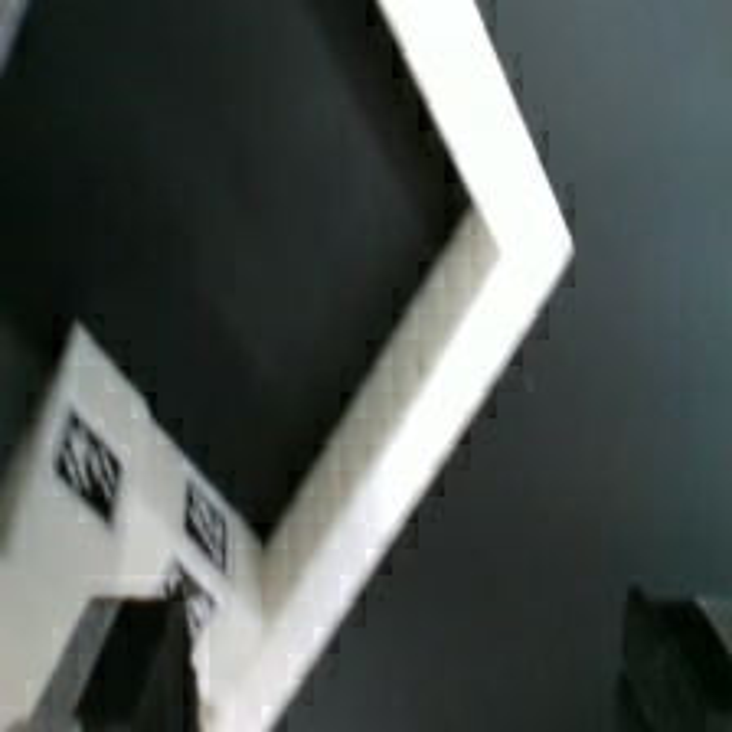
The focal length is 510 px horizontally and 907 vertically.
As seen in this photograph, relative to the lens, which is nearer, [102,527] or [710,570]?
[102,527]

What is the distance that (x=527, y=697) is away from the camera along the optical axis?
305mm

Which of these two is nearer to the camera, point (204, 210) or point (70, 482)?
point (70, 482)

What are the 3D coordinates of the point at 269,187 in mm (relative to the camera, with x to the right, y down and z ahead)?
(-38, -36, 194)

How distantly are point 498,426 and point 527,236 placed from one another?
0.07 metres

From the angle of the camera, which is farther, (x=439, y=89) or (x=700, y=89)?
(x=700, y=89)

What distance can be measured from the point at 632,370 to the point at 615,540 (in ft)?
0.20

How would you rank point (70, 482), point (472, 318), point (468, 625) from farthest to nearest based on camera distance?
point (468, 625) > point (472, 318) > point (70, 482)

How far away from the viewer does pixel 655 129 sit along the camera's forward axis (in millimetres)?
217

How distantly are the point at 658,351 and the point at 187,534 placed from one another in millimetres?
219

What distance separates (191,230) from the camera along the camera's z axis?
192mm

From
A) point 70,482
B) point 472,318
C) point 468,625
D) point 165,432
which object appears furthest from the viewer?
point 468,625

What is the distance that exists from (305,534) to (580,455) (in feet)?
0.46

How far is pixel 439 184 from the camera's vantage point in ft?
0.68

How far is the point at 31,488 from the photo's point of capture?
0.499 feet

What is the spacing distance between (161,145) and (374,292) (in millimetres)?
86

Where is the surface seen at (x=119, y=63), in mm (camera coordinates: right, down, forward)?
(-84, -56, 173)

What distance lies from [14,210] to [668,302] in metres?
0.27

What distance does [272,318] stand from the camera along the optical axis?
208mm

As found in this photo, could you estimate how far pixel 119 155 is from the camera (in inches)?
7.12

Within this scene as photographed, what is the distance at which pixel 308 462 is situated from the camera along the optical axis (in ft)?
0.76

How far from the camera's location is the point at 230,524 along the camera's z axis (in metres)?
0.22

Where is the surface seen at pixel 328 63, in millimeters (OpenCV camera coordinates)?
(-15, -60, 185)
